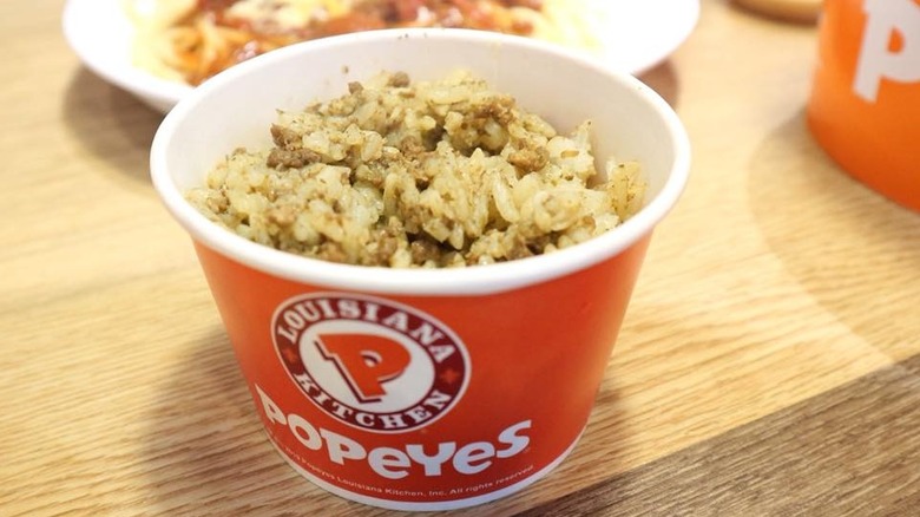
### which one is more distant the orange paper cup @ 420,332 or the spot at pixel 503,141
The spot at pixel 503,141.

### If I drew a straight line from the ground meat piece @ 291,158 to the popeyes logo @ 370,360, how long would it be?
0.051 m.

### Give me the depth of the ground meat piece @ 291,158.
0.262 m.

